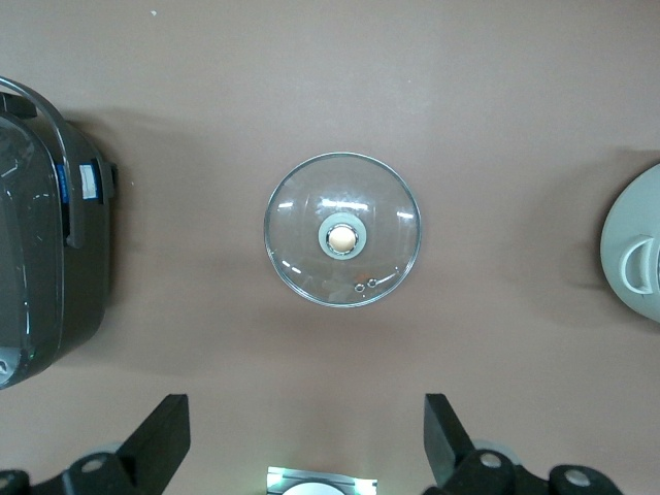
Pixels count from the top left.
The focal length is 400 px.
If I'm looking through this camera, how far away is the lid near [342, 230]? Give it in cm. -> From the lens, the lid near [342, 230] is about 56.9 cm away.
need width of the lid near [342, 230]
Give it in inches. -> From the image, the width of the lid near [342, 230] is estimated at 9.3 in.
